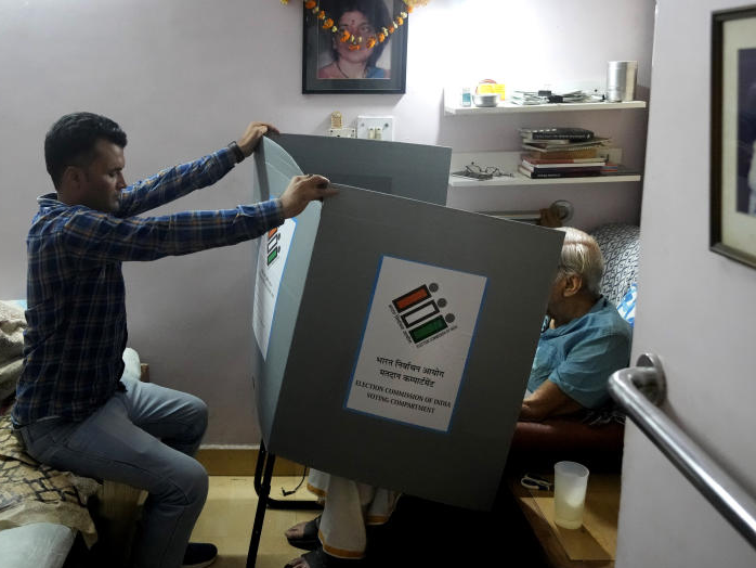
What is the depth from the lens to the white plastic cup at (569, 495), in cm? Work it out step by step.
Edge pixels: (574, 461), (565, 529)
Physical size across the view ≈ 15.6 cm
Size in pixels = sqrt((574 - 565)^2 + (529 - 461)^2) = 69 px
Focal length ≈ 790 px
Distance from the camera = focal length * physical size / size in pixels = 790 * 15.6 / 69 = 178.6 cm
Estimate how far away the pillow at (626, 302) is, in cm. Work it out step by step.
Edge pixels: (633, 282), (629, 325)
Physical size across the view ≈ 12.7 cm
Size in pixels = sqrt((633 - 629)^2 + (325 - 282)^2) = 43 px
Distance from the camera = focal length * physical size / size in pixels = 790 * 12.7 / 43 = 233.3 cm
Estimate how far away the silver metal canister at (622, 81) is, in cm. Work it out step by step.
Edge pixels: (622, 60), (622, 102)
Physical size across the view ≈ 13.5 cm
Size in pixels = 102 - 60 = 42 px
Distance from the camera = focal length * physical size / size in pixels = 790 * 13.5 / 42 = 253.9 cm
